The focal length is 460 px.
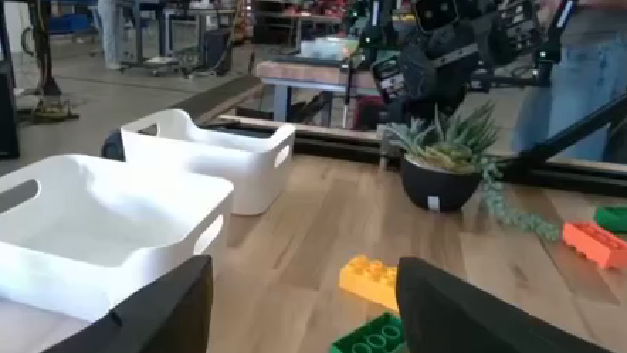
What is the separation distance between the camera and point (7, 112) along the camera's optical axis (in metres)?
2.942

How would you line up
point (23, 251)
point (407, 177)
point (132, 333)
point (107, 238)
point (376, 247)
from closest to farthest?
point (132, 333) < point (23, 251) < point (107, 238) < point (376, 247) < point (407, 177)

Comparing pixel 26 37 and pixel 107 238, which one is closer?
pixel 107 238

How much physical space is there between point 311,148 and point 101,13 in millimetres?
4790

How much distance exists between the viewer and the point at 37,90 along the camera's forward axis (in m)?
4.235

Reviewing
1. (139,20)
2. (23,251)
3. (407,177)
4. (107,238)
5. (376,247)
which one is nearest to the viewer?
(23,251)

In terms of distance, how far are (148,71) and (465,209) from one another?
5.235 metres

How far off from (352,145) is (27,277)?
566 mm

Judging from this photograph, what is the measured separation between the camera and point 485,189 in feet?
1.983

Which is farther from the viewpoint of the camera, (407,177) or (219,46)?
(219,46)

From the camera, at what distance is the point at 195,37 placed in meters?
5.224

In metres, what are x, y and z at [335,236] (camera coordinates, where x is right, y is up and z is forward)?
(0.023, -0.066, 0.510)

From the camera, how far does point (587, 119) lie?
68.3cm

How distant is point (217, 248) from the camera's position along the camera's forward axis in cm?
39.6

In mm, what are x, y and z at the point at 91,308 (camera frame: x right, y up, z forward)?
(-166, -99, 325)

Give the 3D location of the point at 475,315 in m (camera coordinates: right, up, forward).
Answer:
(0.027, -0.023, 0.078)

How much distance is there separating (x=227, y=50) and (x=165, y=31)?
73.1 centimetres

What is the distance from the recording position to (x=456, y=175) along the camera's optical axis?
0.561 meters

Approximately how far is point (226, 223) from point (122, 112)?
4100 millimetres

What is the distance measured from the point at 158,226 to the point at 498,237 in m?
0.379

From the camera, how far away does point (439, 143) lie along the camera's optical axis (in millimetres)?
588

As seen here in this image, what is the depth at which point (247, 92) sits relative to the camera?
4.907 m

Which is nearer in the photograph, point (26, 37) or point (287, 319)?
point (287, 319)
